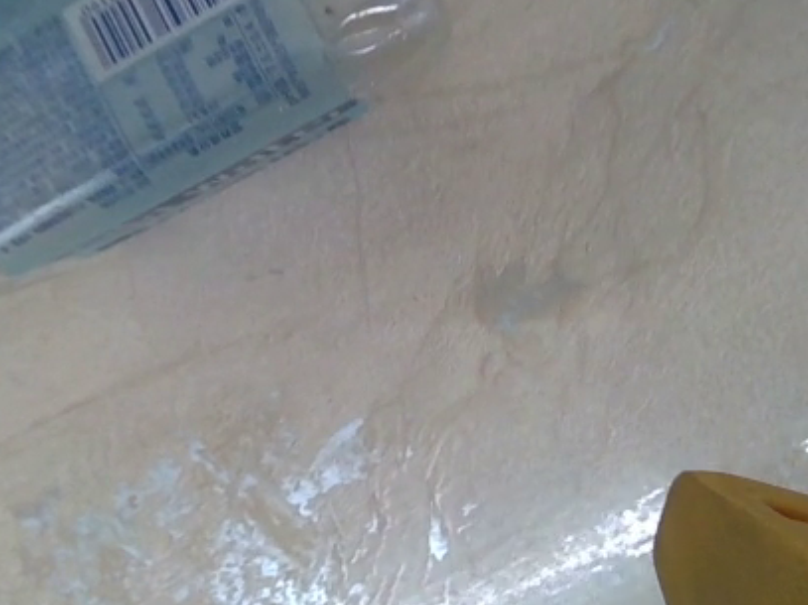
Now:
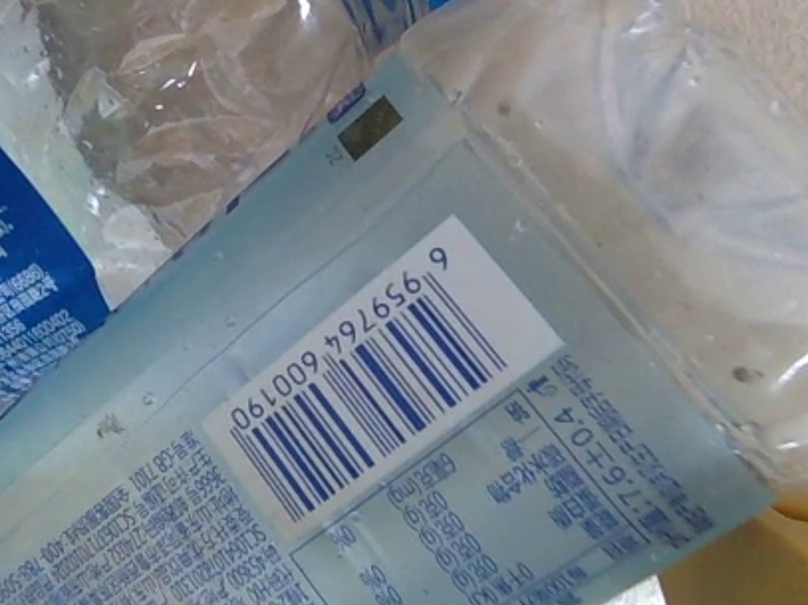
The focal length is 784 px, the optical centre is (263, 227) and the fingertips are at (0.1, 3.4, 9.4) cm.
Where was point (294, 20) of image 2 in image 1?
out of view
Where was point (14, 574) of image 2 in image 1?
out of view
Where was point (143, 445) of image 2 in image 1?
[28, 21]
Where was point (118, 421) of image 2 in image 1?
[11, 4]
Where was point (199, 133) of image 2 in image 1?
out of view
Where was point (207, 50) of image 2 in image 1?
out of view
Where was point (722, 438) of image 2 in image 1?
[317, 44]
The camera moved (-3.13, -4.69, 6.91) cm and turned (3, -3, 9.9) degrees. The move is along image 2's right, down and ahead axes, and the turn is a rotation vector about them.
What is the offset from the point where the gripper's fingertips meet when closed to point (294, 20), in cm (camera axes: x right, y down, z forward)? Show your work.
In image 1: out of view, so can't triangulate
Depth ≈ 10.5 cm
Right of the camera = (x − centre x) × depth / focal length = (294 − 263) × 10.5 / 784 = 0.4 cm
Down from the camera = (y − centre y) × depth / focal length = (20 − 227) × 10.5 / 784 = -2.8 cm
Offset = (right, down, depth) − fingertips = (0.4, -2.8, 10.5) − (0.1, 3.4, 9.4) = (0.3, -6.2, 1.1) cm
Would the fingertips close on that exact spot? no
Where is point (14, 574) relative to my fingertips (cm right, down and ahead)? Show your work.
In image 1: out of view, so can't triangulate
Depth ≈ 8.7 cm
Right of the camera = (x − centre x) × depth / focal length = (14 − 263) × 8.7 / 784 = -2.8 cm
Down from the camera = (y − centre y) × depth / focal length = (574 − 227) × 8.7 / 784 = 3.9 cm
Offset = (right, down, depth) − fingertips = (-2.8, 3.9, 8.7) − (0.1, 3.4, 9.4) = (-2.9, 0.5, -0.7) cm
Would the fingertips close on that exact spot? maybe
